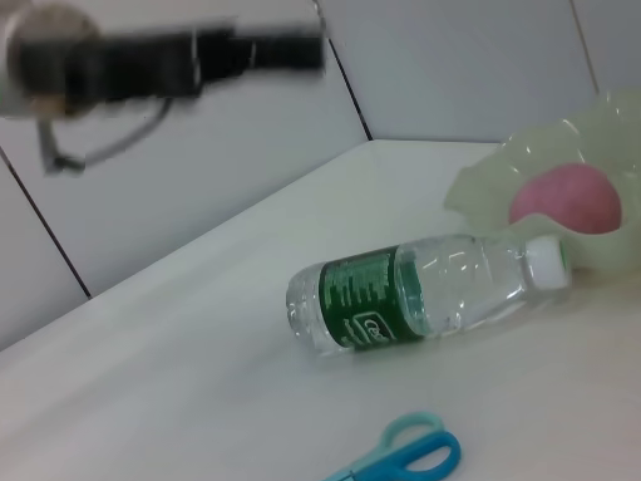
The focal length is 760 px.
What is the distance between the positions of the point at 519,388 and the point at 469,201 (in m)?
0.18

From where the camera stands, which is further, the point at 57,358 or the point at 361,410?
the point at 57,358

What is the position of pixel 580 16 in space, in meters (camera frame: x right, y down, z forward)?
(0.205, -0.177, 0.608)

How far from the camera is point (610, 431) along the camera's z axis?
0.35 meters

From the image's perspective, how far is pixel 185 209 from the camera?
92.7cm

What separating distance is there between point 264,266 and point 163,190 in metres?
0.24

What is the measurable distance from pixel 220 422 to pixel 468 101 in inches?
17.47

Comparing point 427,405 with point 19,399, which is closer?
point 427,405

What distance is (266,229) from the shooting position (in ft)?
2.74

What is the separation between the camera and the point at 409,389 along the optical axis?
44.8cm

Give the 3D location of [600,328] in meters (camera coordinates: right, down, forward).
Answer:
(0.156, 0.049, 0.428)

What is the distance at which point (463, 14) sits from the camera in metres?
0.72

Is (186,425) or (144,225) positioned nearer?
(186,425)

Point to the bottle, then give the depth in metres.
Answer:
[420,295], 0.454 metres

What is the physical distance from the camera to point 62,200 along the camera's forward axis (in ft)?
2.84

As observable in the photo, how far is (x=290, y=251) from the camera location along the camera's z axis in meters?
0.74

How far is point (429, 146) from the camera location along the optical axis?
0.87 m

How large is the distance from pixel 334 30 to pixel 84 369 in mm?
505
